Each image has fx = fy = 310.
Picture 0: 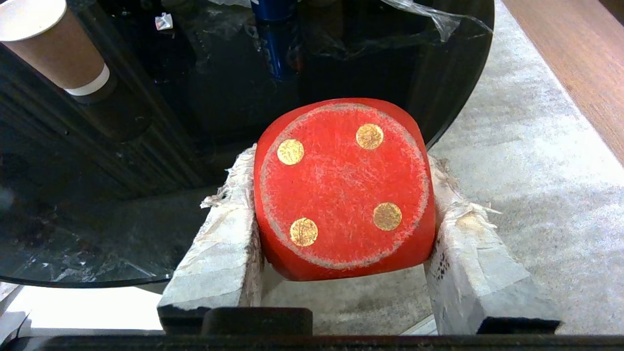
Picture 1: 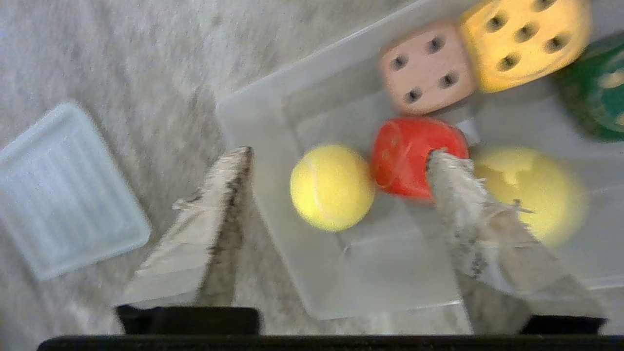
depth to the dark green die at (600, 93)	165 mm.
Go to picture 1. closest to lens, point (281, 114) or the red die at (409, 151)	The red die at (409, 151).
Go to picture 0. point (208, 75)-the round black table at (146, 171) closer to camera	The round black table at (146, 171).
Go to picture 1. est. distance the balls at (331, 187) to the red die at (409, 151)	59 mm.
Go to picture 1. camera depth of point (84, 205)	430 mm.
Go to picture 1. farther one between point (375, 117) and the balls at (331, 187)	Point (375, 117).
